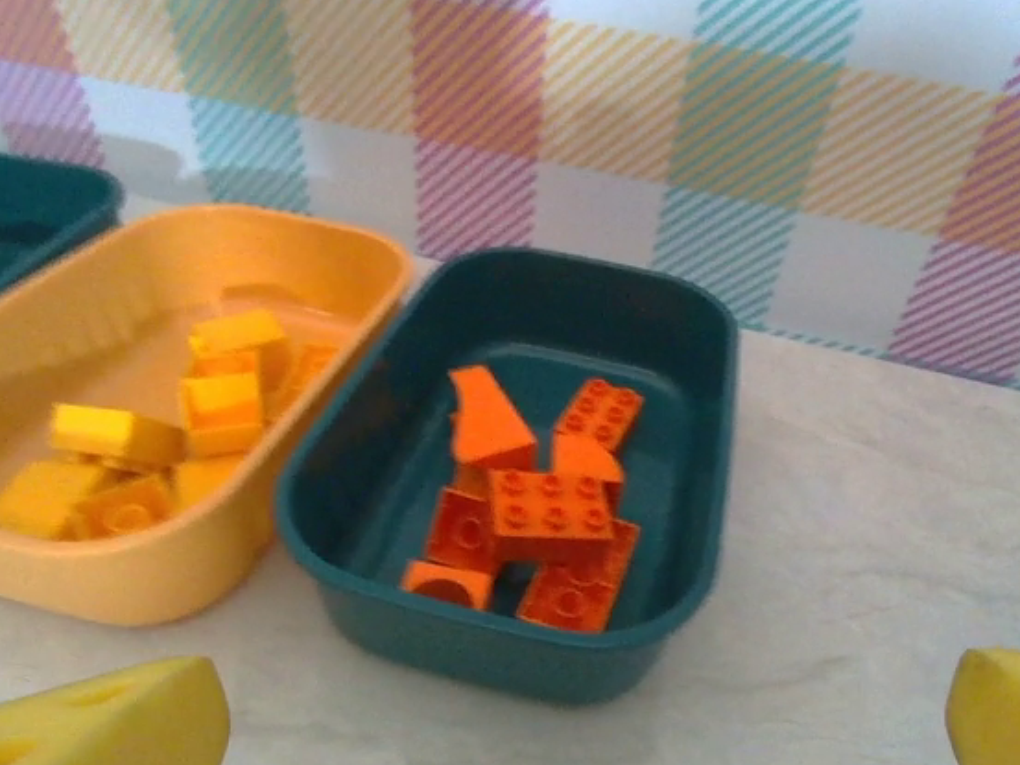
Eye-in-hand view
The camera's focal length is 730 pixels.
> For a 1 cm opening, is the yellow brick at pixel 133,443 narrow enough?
no
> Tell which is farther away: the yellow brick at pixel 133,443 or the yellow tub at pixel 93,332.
The yellow tub, I'd say.
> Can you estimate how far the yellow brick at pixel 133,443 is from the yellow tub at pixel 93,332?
10.7 cm
